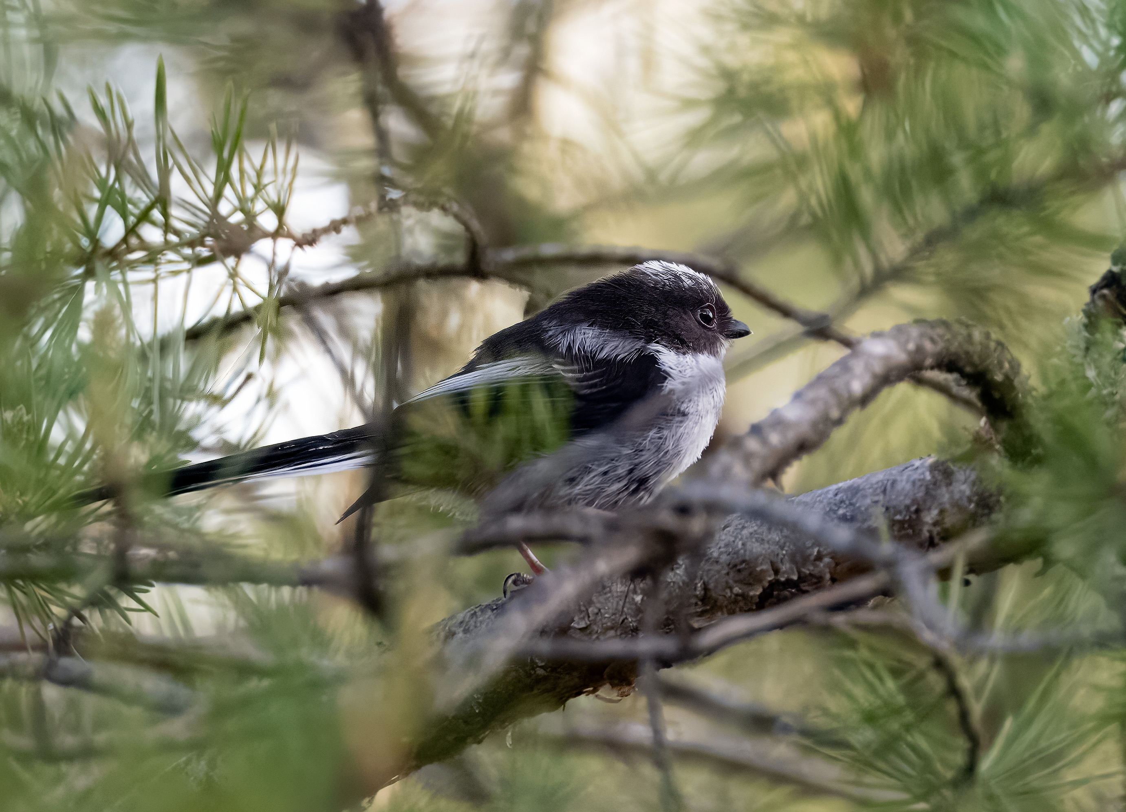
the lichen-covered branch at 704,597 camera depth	19.0 centimeters
